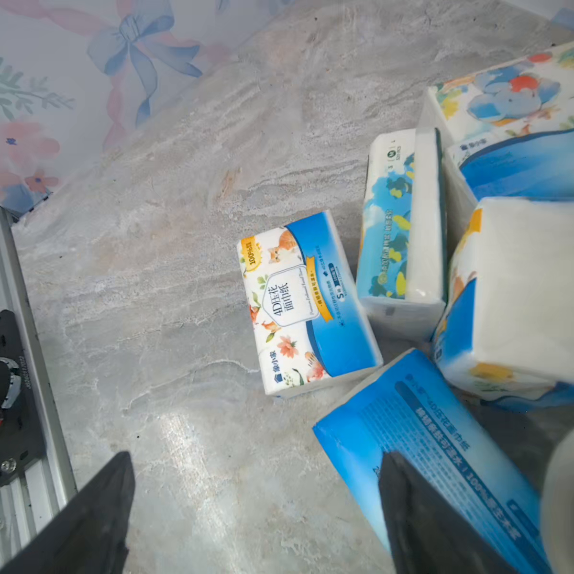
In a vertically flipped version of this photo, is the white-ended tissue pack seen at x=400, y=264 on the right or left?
right

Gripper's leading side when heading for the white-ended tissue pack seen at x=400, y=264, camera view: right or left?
right

